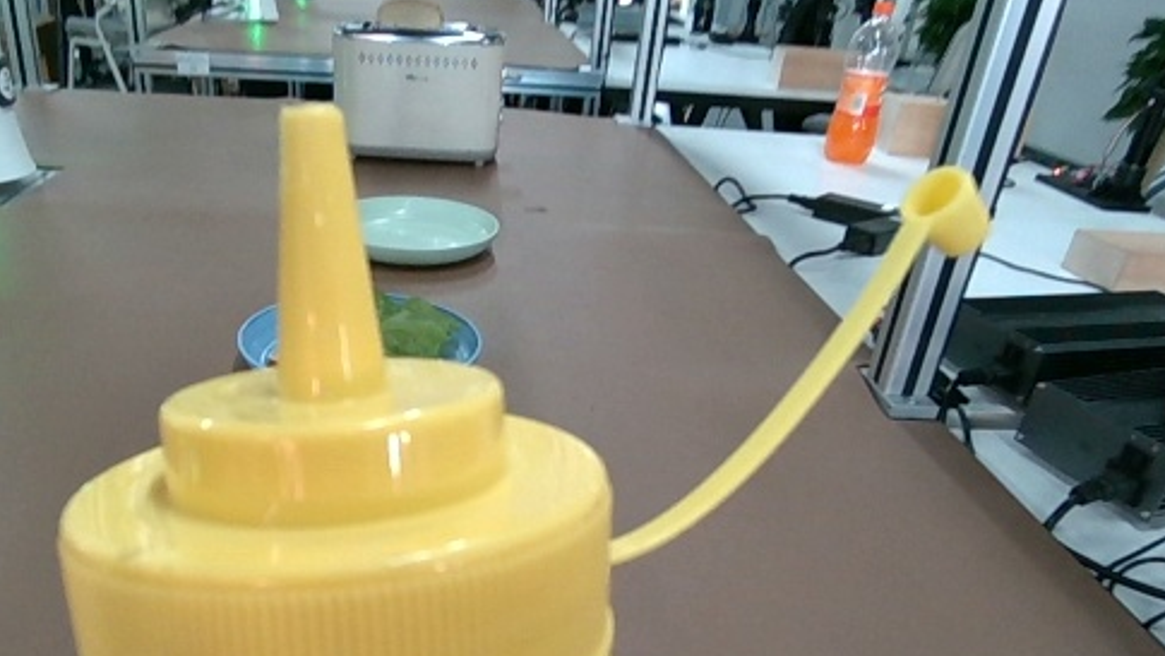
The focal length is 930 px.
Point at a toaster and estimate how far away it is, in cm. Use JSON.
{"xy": [419, 92], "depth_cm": 133.5}
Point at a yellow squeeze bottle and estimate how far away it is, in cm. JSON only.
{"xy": [339, 597], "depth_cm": 7.8}
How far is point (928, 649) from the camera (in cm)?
50.1
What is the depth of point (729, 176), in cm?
147.2
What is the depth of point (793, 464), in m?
0.668
